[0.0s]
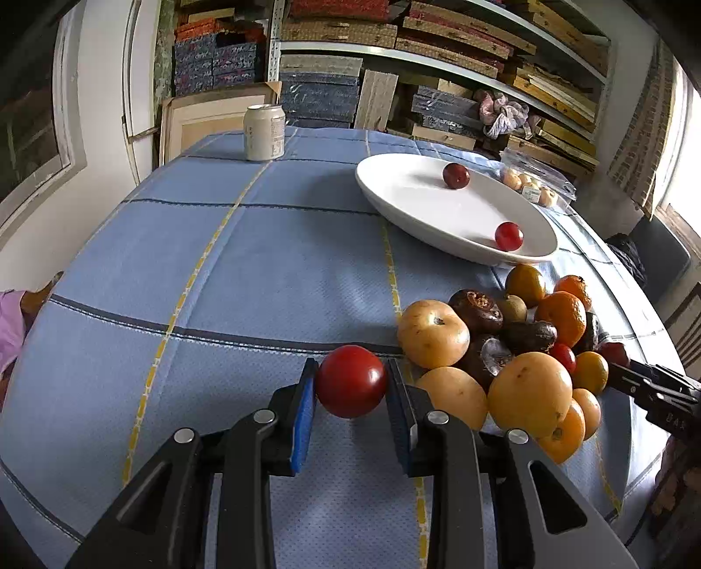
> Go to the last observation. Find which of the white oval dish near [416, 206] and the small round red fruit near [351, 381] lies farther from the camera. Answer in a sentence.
Comparing how far the white oval dish near [416, 206] and the small round red fruit near [351, 381] are from the camera, the farther is the white oval dish.
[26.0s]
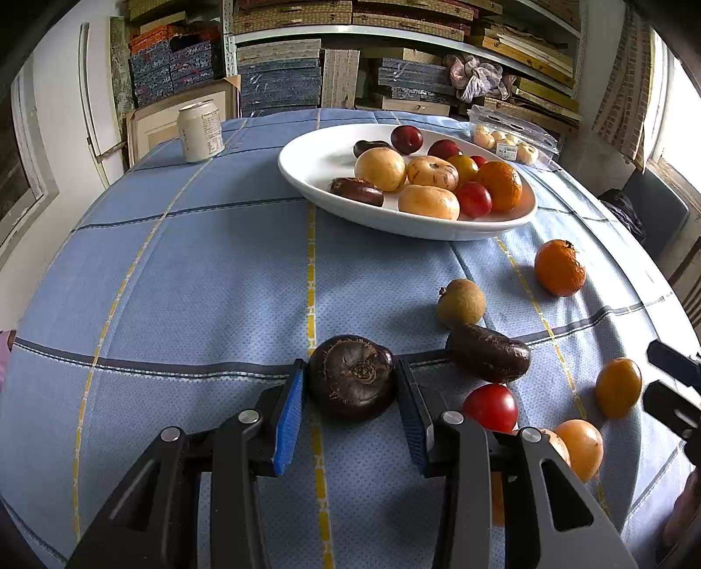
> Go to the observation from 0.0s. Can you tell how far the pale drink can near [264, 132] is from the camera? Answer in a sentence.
The pale drink can near [264, 132] has a depth from the camera of 323mm.
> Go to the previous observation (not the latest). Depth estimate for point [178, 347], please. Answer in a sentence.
Seen from the camera, point [178, 347] lies at a depth of 142mm.
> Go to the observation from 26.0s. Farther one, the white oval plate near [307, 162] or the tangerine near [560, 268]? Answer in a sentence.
Given the white oval plate near [307, 162] and the tangerine near [560, 268], the farther one from the lens is the white oval plate.
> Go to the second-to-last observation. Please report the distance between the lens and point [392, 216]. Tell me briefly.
Point [392, 216] is at a depth of 227mm.
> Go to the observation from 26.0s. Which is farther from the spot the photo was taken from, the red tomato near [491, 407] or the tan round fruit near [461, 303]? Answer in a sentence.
For the red tomato near [491, 407] versus the tan round fruit near [461, 303], the deeper object is the tan round fruit.
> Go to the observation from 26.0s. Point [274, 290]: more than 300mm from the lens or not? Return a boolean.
false
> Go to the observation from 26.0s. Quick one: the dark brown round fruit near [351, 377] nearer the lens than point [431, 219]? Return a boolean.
true
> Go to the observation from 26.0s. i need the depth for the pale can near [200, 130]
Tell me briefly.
The pale can near [200, 130] is at a depth of 272mm.
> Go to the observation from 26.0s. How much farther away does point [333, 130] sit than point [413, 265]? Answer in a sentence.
Subtracting the depth of point [413, 265] from that of point [333, 130] gives 106mm.
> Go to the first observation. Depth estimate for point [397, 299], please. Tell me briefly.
Measured from the camera, point [397, 299] is 195mm away.
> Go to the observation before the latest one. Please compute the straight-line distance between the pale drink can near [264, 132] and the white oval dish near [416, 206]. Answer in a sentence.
The straight-line distance between the pale drink can near [264, 132] and the white oval dish near [416, 206] is 244mm.
